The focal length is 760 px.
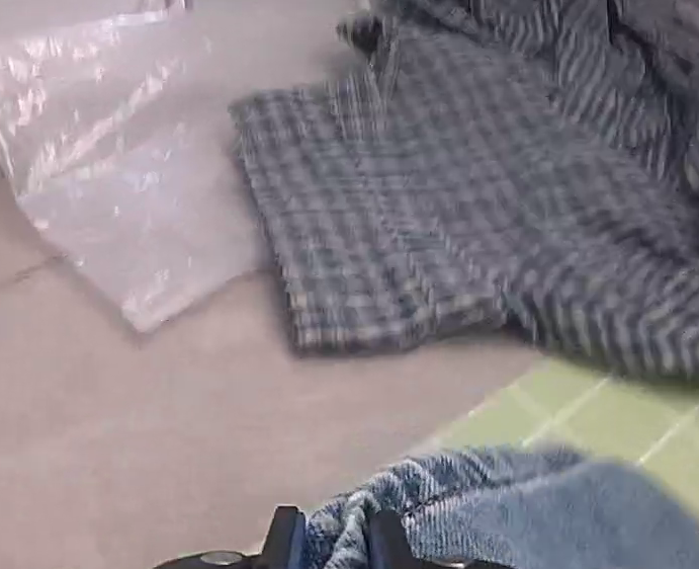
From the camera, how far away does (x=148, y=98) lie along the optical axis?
1.454 ft

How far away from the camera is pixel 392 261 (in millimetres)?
354

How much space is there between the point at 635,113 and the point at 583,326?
0.230 metres

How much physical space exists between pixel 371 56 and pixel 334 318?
212 millimetres

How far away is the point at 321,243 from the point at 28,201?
165 millimetres

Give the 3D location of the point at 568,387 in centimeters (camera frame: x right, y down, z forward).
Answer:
(9.7, 4.4, 32.2)

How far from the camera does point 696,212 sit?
0.380 meters

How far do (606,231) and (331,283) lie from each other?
0.517ft

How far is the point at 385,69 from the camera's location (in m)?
0.450

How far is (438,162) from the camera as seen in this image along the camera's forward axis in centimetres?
42.2

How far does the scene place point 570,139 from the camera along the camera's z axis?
42.9 cm

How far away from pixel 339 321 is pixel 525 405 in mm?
89

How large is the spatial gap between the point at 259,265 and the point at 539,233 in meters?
0.142

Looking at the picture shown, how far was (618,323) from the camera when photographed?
12.56 inches

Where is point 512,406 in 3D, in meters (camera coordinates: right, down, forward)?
(0.069, 0.051, 0.313)

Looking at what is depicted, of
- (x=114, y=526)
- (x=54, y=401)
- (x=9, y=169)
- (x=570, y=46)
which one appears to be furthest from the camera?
(x=570, y=46)

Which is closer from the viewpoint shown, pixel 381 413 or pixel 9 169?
pixel 381 413

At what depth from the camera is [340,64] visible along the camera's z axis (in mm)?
486

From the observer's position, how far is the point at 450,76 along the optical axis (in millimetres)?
454

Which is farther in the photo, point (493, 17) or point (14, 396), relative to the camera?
point (493, 17)

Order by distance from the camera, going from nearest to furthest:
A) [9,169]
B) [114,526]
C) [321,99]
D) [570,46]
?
[114,526]
[9,169]
[321,99]
[570,46]

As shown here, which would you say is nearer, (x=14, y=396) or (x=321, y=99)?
(x=14, y=396)

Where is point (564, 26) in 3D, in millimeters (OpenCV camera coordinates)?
(169, -205, 556)
